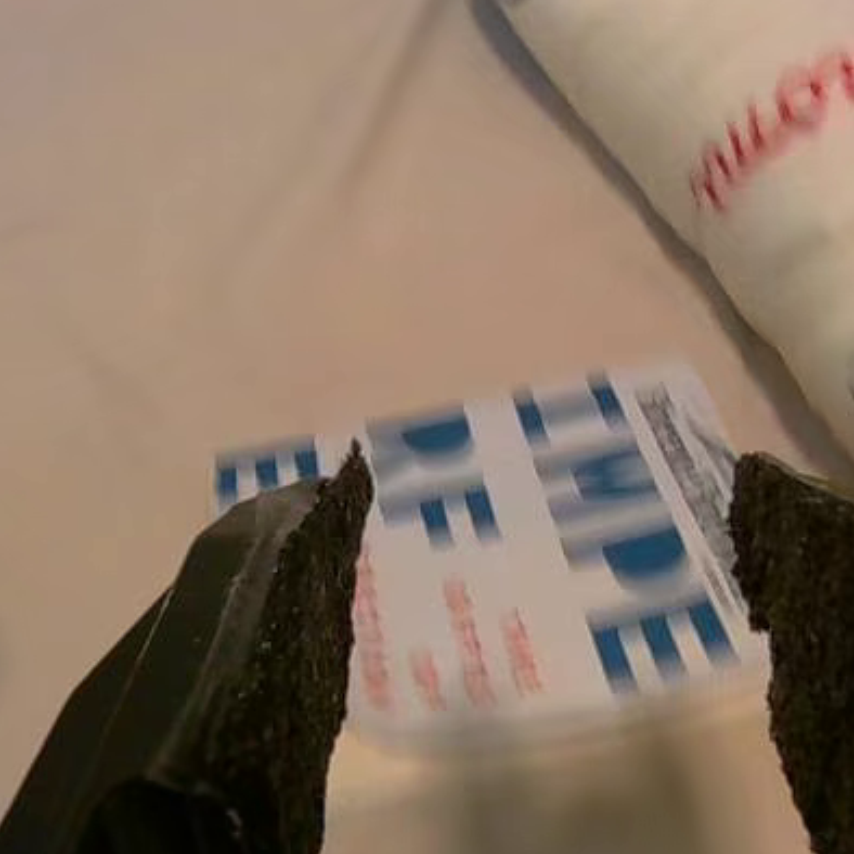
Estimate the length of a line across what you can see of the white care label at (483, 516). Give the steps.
True span ~ 12.9 cm
Opposite edges: (459, 404), (527, 722)
Apparent span = sqrt((527 - 459)**2 + (722 - 404)**2) = 325 px
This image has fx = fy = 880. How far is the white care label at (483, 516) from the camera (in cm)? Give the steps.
Distance from the camera = focal length * true span / apparent span = 880 * 12.9 / 325 = 34.9 cm
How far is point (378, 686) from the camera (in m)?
0.310
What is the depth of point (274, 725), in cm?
7.1
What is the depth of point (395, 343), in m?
0.389
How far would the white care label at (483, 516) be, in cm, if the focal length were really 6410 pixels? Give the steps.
Distance from the camera = focal length * true span / apparent span = 6410 * 12.9 / 325 = 254.4 cm
